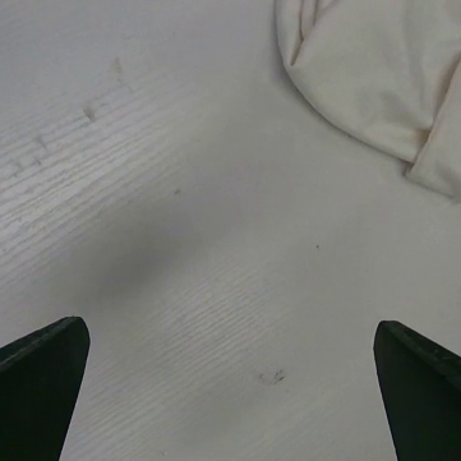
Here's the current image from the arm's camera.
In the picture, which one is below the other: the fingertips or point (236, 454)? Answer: point (236, 454)
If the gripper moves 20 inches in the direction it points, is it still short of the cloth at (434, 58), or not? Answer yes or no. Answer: no
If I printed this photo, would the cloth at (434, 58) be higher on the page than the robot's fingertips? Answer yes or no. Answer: yes
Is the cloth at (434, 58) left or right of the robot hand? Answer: right
